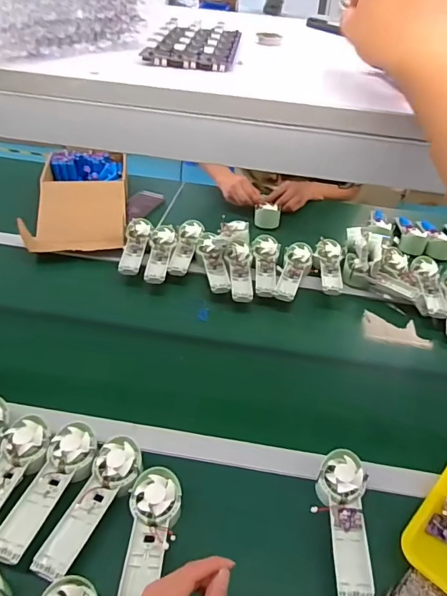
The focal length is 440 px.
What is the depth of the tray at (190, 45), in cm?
43.7
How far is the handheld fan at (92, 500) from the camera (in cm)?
55.1
